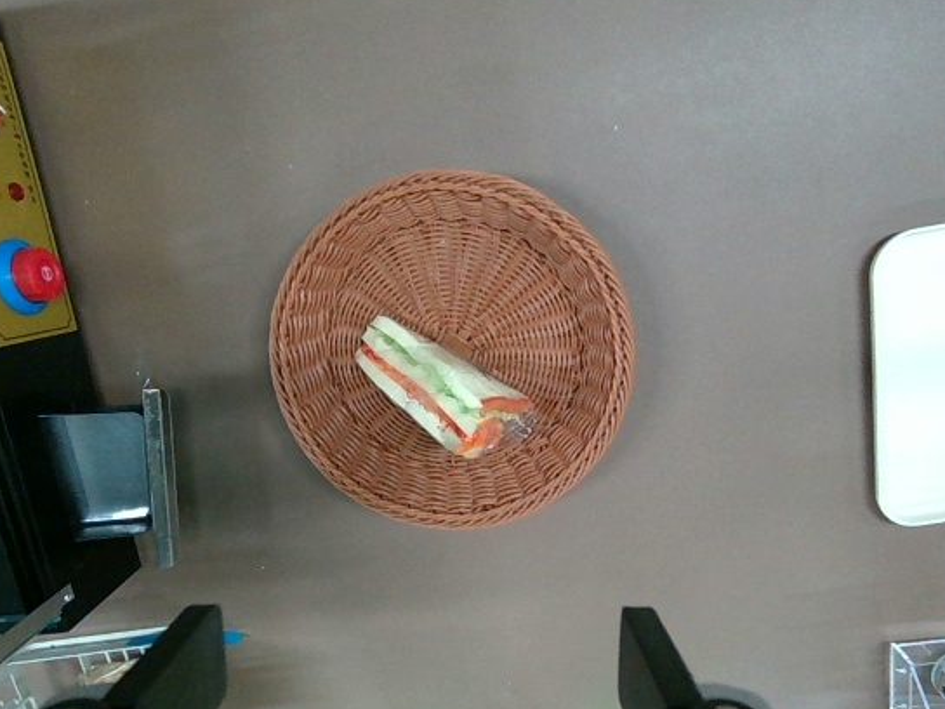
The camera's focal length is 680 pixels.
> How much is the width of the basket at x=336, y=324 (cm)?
29.1
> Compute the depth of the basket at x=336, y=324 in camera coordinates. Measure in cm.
57.7
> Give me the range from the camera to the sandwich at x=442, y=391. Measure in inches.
19.6
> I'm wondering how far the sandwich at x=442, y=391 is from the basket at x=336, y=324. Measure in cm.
13.7
